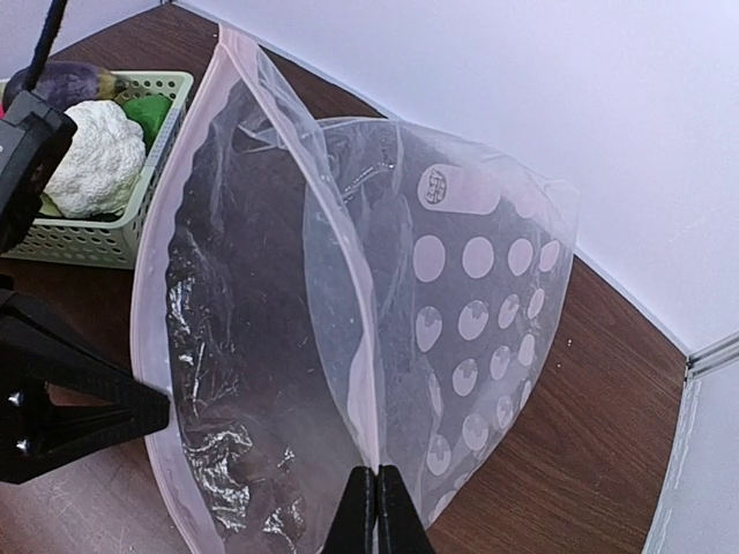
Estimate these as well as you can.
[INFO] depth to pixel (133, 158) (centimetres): 28
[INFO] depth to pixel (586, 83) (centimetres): 36
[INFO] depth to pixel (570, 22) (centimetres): 32
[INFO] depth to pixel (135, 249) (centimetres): 29
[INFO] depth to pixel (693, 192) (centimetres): 35
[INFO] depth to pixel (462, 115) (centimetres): 48
